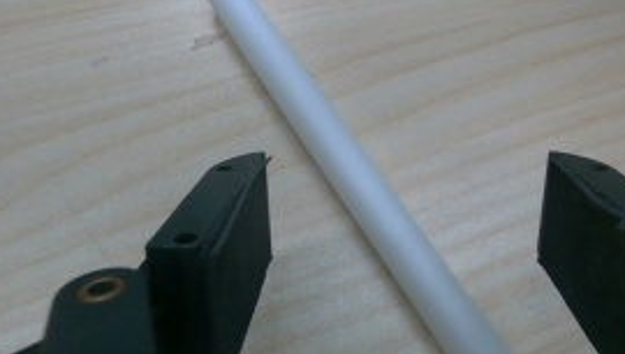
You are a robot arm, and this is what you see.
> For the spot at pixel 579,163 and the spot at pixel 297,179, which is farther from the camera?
spot at pixel 297,179
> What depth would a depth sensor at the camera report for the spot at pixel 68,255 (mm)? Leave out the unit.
131
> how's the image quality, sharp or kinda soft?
kinda soft and low-res
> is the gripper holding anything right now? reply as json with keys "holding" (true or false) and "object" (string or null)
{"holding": false, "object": null}
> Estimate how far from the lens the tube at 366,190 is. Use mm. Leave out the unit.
129
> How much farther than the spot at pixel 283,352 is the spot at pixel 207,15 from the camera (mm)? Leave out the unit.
46
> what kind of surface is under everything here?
light wood grain surface
